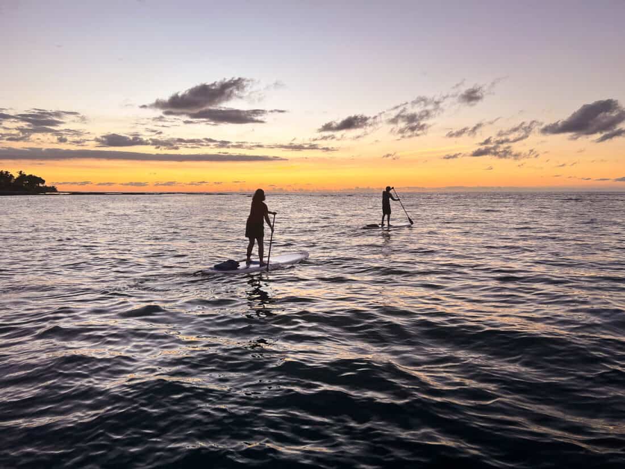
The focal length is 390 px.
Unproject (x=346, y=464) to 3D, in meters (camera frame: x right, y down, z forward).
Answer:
(0.39, 2.63, 4.41)

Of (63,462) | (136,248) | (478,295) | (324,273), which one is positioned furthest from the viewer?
(136,248)

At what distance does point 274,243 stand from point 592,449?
23.6m

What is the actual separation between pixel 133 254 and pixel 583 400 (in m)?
21.2

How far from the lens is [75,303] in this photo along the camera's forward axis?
37.3 feet

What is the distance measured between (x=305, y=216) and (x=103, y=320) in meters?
54.9

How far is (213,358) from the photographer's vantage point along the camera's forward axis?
745 centimetres

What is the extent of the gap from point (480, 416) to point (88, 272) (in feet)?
53.0

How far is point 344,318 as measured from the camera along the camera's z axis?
9.95 meters

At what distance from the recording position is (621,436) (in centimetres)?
484

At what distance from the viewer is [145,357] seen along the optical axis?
24.6 ft

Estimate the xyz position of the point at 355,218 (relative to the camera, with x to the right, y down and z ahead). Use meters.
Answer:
(6.29, -2.30, 55.88)

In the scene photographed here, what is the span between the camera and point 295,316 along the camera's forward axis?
10141 mm

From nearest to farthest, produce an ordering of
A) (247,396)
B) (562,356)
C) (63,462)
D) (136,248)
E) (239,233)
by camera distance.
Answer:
1. (63,462)
2. (247,396)
3. (562,356)
4. (136,248)
5. (239,233)

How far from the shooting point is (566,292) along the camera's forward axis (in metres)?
12.1

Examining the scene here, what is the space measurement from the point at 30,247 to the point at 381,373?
86.1 feet

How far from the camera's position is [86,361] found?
7340mm

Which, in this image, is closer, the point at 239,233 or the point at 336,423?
the point at 336,423

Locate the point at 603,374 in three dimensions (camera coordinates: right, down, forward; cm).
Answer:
(496, 238, 658)

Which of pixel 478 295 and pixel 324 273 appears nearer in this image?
pixel 478 295

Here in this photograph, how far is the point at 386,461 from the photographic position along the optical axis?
4.46 meters

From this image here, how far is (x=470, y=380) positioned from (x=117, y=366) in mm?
6261

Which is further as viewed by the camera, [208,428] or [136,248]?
[136,248]
